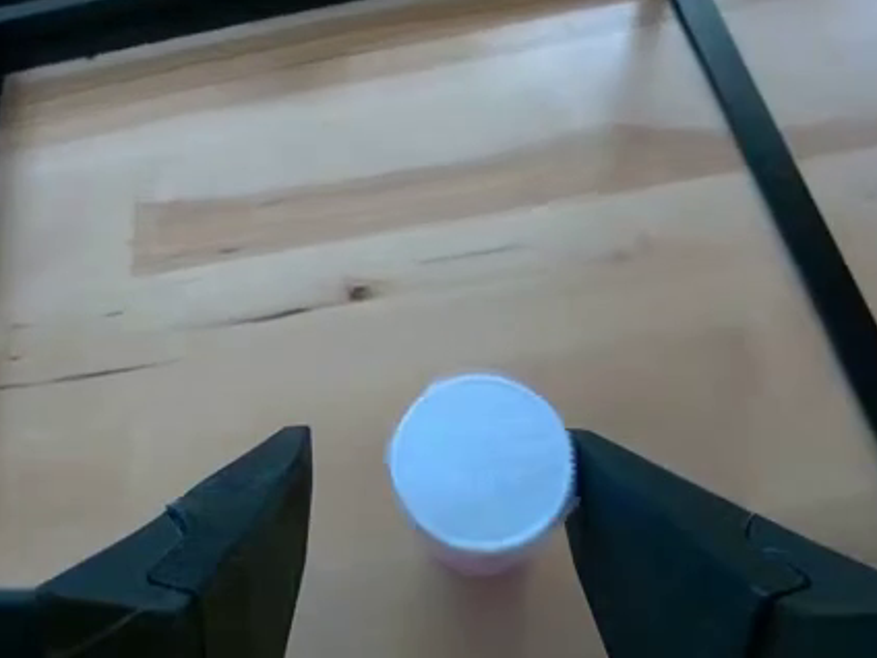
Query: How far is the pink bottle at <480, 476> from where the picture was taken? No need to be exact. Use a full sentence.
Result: The range from the camera to the pink bottle at <480, 476> is 10 cm.
